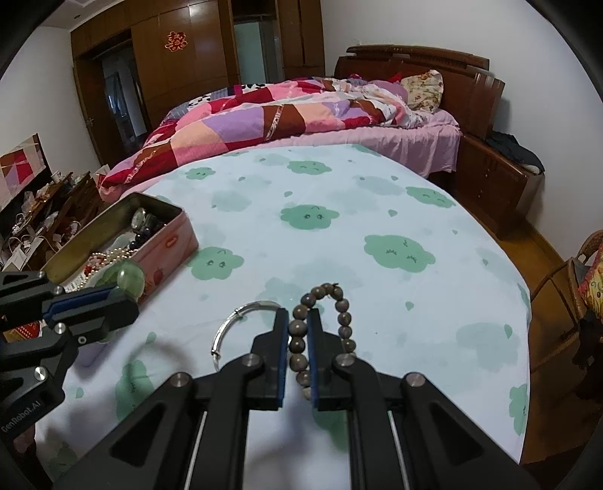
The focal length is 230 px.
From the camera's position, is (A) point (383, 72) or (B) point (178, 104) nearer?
(A) point (383, 72)

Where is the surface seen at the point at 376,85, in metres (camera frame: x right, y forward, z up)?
(0.530, 1.119, 1.109)

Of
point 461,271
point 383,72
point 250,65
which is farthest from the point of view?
point 250,65

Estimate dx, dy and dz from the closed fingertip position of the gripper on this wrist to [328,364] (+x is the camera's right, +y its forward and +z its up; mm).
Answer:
(12, -49, -4)

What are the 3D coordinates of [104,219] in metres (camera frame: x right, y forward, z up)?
(-0.268, 0.242, 0.053)

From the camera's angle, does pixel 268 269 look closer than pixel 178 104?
Yes

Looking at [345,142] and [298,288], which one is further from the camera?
[345,142]

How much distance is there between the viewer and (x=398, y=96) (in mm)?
1109

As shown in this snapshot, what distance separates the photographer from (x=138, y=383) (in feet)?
0.447

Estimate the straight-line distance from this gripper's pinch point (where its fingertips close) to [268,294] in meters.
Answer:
0.069

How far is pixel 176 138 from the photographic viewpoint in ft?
2.578

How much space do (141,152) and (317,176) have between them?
3.090 feet

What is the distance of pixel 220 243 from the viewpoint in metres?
0.246

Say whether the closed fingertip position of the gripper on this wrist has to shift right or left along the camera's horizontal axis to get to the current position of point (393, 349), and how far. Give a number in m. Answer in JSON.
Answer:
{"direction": "right", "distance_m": 0.070}

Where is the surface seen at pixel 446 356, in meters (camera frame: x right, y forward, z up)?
(0.112, 0.131, -0.073)

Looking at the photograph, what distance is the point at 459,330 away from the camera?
14.2cm

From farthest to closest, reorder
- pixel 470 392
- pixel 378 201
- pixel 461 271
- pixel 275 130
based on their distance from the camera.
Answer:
1. pixel 275 130
2. pixel 378 201
3. pixel 461 271
4. pixel 470 392

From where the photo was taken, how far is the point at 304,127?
88.6 cm

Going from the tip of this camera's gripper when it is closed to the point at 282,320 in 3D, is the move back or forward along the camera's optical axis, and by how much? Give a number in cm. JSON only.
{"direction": "back", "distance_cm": 2.2}

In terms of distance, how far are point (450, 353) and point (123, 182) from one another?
1.086 m

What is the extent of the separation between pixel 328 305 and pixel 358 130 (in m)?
1.028

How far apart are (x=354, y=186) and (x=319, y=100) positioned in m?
1.017

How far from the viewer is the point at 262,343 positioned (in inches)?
3.66

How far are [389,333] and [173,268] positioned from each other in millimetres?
215

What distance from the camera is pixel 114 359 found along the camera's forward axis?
0.149 m

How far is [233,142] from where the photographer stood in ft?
2.678

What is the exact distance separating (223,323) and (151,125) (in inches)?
137.20
